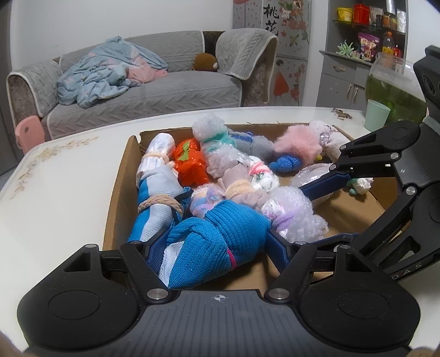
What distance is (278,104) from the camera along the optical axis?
4.754 feet

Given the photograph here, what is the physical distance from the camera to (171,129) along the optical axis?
0.259m

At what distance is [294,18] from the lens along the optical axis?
1.036 meters

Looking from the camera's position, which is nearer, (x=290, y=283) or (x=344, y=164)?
(x=290, y=283)

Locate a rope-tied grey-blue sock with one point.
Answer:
[157,197]

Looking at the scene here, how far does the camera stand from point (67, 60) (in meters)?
0.938

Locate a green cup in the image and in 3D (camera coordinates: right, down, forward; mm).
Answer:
(378, 115), at (418, -196, 405)

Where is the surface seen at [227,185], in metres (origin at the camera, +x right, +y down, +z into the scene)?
(0.008, -0.004, 0.198)

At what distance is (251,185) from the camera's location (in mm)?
195

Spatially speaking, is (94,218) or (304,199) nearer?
(304,199)

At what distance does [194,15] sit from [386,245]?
1779 mm

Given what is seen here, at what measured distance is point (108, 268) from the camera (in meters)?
0.082

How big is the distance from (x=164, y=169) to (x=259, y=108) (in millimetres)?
375

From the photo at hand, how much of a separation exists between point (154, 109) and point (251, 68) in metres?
0.572

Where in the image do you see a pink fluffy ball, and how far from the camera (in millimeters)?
(298, 144), 234 millimeters

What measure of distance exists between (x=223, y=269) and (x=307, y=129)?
20.6 cm

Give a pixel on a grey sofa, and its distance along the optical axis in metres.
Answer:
[154, 93], 0.949 metres

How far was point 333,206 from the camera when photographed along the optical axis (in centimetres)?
21.1

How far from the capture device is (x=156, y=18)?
3.583 feet

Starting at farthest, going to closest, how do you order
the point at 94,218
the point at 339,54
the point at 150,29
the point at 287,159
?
the point at 150,29
the point at 339,54
the point at 287,159
the point at 94,218

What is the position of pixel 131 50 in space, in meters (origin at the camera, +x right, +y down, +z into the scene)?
(-0.592, -0.938, 1.071)

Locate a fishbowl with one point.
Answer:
(396,90)
